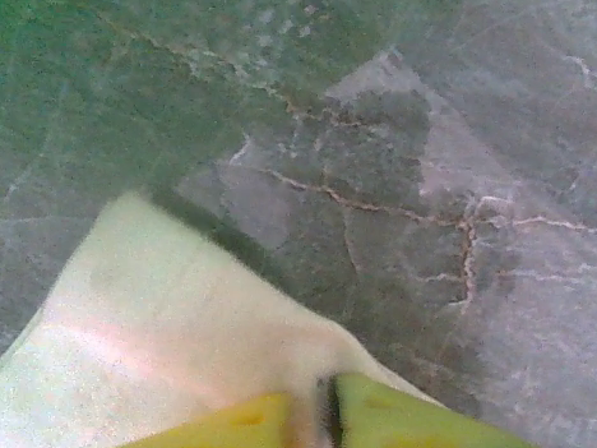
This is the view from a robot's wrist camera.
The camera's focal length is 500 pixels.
How far does the spot at pixel (248, 359) lie from the point of view of this shot? A rough figure will do. Answer: 92 mm.
Check: the spot at pixel (234, 331) nearer than 60 mm to camera? (yes/no) Answer: No.
Next, the distance between the spot at pixel (433, 92) and the spot at pixel (542, 315). A rough figure will do. Answer: 45 mm.
Estimate how far from the lens the spot at pixel (378, 184) is. A rough figure will do. Answer: 89 mm.
How far back from the lens is the spot at pixel (383, 383)? A rough figure will do. Answer: 94 mm.
Quick check: how far is the spot at pixel (234, 331) from the spot at pixel (195, 424)? A rough figure will do. Answer: 20 mm.
Is the spot at pixel (433, 92) more than 170 mm from where the picture was taken? (yes/no) Answer: No.
